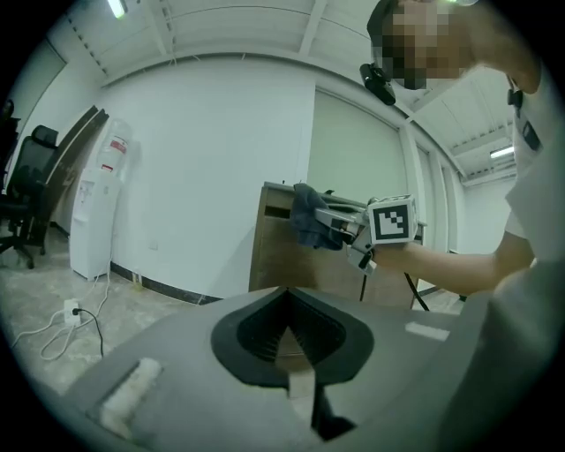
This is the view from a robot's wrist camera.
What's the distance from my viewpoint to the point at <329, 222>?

Roughly 0.253 m.

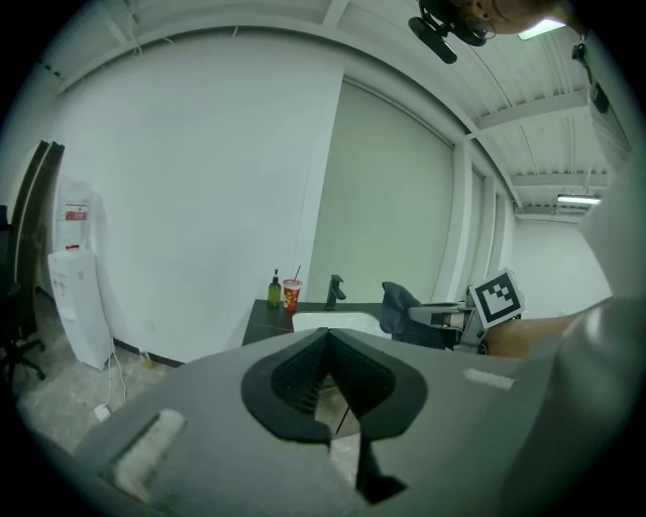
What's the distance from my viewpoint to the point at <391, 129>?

Roughly 1.038 m.

